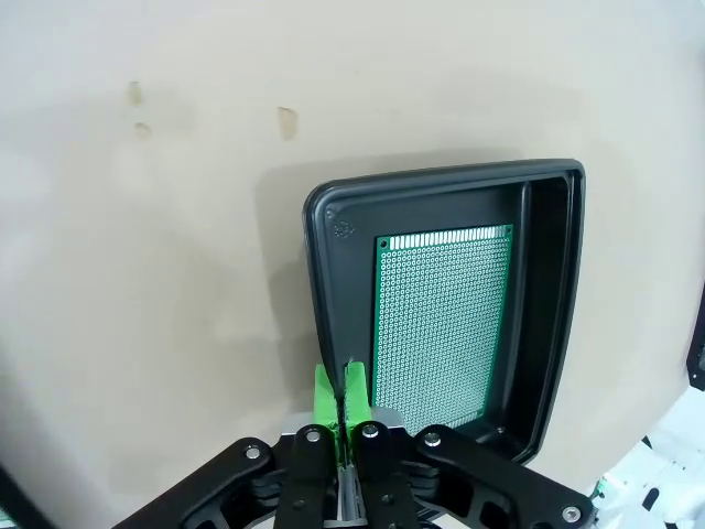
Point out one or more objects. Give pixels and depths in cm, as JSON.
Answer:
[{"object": "tray wall", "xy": [321, 276], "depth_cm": 11.6}, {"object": "dotted green board", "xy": [441, 319], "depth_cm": 17.2}]

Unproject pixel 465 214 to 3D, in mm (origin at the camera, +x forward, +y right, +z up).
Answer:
(160, 48, 23)

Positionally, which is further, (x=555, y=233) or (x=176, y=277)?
(x=555, y=233)

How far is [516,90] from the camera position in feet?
0.599

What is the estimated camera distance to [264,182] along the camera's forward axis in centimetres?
14.6

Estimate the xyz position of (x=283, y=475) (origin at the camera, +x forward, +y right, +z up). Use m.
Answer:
(0.092, -0.017, -0.053)

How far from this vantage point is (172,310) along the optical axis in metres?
0.142

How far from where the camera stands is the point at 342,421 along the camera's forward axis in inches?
4.99

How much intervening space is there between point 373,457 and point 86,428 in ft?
0.423

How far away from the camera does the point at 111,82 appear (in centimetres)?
11.3

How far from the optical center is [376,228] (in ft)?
0.477

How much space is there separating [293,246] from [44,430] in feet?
0.461

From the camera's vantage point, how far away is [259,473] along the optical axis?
89mm

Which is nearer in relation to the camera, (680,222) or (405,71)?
(405,71)

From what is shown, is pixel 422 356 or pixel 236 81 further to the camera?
pixel 422 356

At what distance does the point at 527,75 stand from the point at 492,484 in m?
0.197

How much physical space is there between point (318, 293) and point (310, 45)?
3.82 inches

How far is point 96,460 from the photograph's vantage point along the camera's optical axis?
14.0 centimetres
